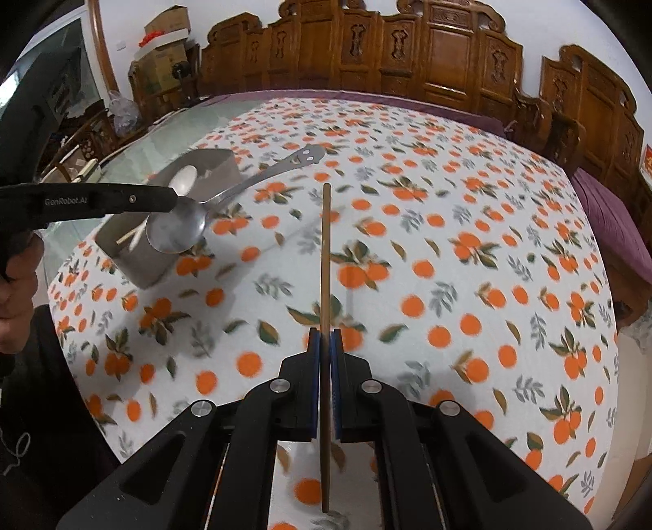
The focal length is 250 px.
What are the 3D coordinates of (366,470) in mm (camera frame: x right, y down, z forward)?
(28, 130, 129)

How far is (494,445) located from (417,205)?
0.889 ft

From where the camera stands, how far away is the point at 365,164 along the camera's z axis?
33.5 cm

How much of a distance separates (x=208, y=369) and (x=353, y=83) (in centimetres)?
136.5

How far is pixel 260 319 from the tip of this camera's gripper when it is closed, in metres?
0.093

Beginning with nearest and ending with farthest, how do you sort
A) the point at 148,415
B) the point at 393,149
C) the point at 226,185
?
the point at 148,415, the point at 226,185, the point at 393,149

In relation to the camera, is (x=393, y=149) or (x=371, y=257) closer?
(x=371, y=257)

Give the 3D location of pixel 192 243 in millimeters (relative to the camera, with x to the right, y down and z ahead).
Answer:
(-103, -24, 175)

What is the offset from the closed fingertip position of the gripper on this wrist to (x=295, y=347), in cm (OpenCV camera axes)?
(-2.3, 2.0, 5.8)

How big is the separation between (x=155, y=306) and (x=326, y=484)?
0.749ft

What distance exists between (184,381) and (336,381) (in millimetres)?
157

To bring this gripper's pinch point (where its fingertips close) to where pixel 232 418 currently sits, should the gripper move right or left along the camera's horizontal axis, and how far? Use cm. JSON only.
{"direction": "left", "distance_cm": 3.1}

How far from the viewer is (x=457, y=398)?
15.1 cm

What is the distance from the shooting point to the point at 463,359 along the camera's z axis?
168 millimetres

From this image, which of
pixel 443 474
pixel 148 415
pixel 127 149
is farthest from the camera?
pixel 127 149

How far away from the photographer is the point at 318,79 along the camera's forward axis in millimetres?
1071

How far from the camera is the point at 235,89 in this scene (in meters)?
1.316

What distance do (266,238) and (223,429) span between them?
21.6 cm

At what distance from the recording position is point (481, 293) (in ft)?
0.658

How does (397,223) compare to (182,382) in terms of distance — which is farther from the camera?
(397,223)

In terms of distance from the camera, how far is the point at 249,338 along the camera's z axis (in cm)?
19.4

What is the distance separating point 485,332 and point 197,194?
12.86 inches

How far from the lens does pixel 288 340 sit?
192 mm

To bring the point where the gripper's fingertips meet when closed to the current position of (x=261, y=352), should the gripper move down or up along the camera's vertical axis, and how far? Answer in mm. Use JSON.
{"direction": "down", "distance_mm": 24}

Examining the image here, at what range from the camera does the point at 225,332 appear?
19.9 cm

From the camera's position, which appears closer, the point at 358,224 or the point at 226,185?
the point at 358,224

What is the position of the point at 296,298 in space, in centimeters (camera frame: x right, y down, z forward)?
(-2.4, 2.0, 21.4)
